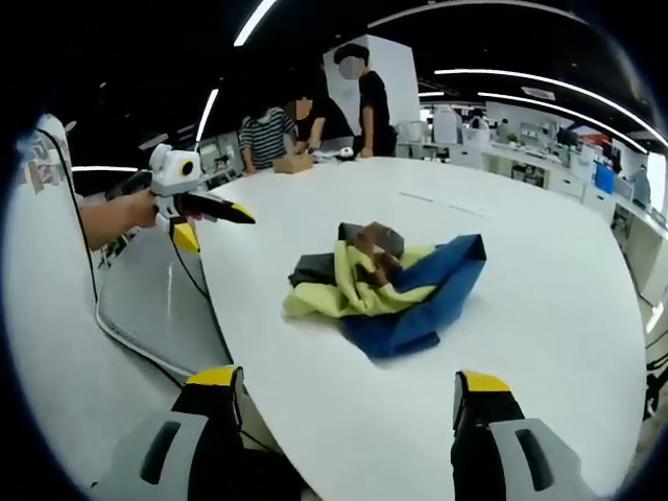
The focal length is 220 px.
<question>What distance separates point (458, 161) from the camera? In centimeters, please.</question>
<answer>198.9 centimeters</answer>
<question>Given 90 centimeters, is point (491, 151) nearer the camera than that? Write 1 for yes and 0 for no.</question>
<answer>0</answer>
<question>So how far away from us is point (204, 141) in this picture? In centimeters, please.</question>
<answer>431.8 centimeters</answer>
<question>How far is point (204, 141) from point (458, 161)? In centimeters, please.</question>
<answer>591.5 centimeters</answer>
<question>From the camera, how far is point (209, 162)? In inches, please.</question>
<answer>184.0 inches</answer>
